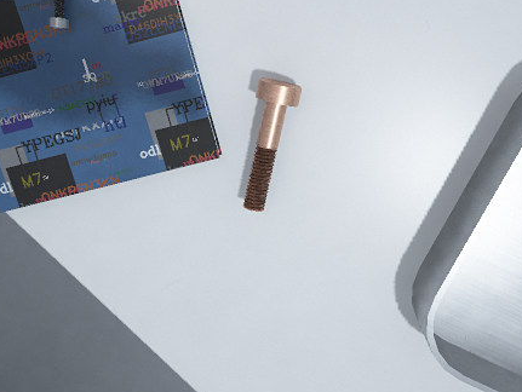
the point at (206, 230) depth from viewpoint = 44.2 centimetres
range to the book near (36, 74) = 40.5 centimetres
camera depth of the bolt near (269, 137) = 39.8 centimetres
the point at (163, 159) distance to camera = 41.5 centimetres
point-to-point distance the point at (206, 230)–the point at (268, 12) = 16.6 centimetres
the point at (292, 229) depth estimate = 43.8 centimetres
